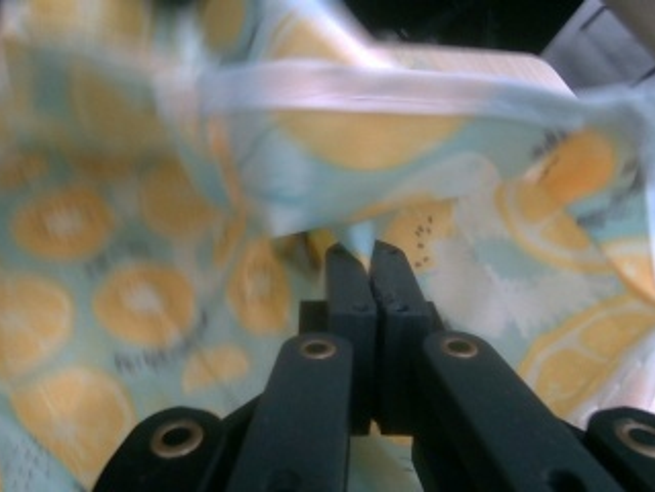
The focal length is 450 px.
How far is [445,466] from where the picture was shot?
6.5 centimetres

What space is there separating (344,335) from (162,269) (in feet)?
0.530

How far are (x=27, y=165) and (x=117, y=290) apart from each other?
0.262 ft

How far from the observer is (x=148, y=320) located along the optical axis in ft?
0.673

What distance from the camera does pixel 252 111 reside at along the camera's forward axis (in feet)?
0.385

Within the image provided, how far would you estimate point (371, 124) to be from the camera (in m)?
0.122

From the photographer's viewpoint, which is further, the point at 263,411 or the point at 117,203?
the point at 117,203

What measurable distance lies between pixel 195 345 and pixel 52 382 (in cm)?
5.9

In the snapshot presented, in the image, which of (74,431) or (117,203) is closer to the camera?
(74,431)

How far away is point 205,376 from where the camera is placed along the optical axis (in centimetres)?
19.9

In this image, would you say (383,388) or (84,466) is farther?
(84,466)

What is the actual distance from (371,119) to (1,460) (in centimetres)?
18.2

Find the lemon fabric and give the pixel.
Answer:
[457, 255]

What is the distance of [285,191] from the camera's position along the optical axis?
0.130 m

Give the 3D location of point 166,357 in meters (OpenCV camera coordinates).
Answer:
(-0.073, 0.050, 0.200)

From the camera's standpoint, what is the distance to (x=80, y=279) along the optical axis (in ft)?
0.676

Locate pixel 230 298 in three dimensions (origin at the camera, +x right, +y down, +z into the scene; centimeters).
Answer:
(-4.6, 2.5, 21.2)

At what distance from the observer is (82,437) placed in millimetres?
174
